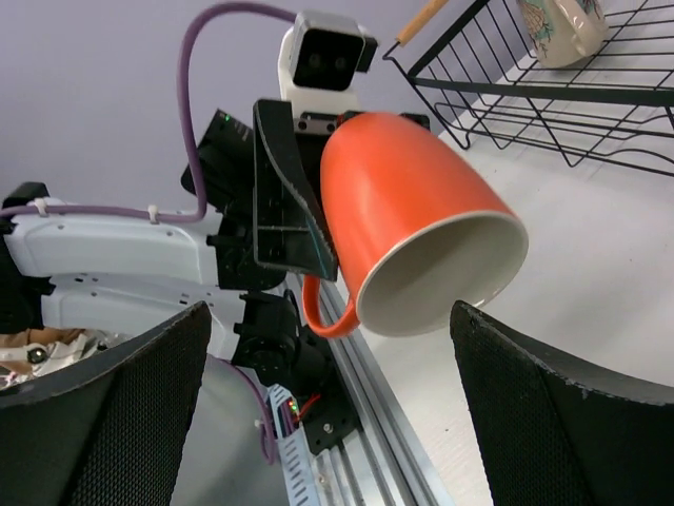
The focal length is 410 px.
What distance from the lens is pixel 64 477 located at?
69 mm

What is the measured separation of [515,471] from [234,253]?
313 mm

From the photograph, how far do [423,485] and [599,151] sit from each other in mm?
421

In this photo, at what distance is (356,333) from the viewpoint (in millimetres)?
572

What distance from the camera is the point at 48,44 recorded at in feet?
1.837

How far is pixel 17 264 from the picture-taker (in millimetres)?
365

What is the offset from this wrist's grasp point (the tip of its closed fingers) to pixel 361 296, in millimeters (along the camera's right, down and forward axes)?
(13, -3, 23)

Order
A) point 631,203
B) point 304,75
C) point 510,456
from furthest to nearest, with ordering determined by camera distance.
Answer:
point 631,203
point 304,75
point 510,456

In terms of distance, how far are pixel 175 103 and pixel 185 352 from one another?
1.996ft

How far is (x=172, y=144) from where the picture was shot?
0.661m

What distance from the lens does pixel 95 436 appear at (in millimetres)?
78

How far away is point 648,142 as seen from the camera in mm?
447

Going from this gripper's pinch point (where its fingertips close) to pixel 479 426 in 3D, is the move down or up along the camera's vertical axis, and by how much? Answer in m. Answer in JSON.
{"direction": "down", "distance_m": 0.030}

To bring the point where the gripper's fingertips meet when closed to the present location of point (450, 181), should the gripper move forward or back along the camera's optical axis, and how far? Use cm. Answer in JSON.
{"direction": "forward", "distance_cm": 1.9}

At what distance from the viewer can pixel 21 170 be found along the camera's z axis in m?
0.621

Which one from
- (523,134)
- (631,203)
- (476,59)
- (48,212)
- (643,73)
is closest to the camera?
(48,212)

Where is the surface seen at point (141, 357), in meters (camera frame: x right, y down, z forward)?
(-0.046, 0.024, 0.096)

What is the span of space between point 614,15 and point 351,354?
2.073 feet

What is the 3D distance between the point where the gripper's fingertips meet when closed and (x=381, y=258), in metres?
0.029

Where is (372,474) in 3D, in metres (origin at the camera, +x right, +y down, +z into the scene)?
(0.038, 0.226, 0.418)

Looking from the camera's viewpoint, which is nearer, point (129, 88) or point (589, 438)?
point (589, 438)

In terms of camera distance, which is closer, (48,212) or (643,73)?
(48,212)

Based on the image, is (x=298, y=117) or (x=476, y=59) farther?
(x=476, y=59)

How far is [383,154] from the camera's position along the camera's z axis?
7.39 inches

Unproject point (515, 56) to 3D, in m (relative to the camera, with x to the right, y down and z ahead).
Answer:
(0.308, -0.337, 0.697)

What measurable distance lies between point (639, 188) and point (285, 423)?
0.496 metres

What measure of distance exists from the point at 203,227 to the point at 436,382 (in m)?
0.287
